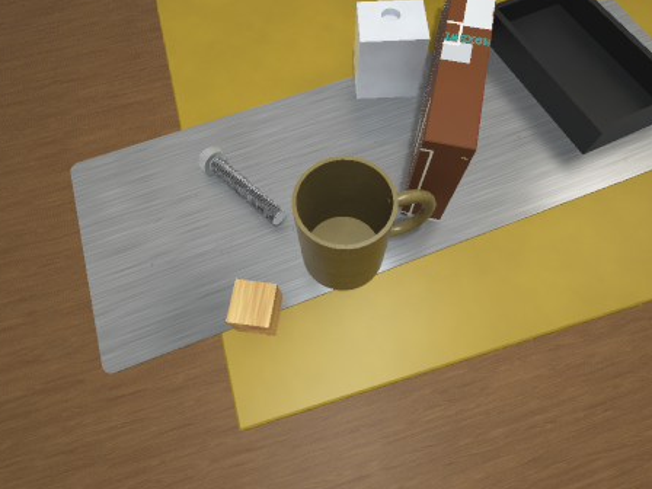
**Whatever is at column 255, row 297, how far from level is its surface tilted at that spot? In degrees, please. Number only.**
0

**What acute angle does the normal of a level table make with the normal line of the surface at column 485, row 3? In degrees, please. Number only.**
0

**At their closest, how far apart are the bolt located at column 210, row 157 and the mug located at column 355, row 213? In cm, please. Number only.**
2.4

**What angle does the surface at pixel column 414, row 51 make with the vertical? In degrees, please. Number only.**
0

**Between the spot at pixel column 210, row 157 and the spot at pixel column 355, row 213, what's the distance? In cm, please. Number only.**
14.2

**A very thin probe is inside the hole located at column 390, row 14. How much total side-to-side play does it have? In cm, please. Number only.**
1.8

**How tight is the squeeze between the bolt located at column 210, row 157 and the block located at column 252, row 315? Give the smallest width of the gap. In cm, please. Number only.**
6.1

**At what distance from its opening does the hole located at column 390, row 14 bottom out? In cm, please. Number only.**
0.7

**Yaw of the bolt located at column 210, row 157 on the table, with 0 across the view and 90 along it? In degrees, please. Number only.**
43

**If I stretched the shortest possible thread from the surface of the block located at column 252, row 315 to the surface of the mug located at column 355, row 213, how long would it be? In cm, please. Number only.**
3.0

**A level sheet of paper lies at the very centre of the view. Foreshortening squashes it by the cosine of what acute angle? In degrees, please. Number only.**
24

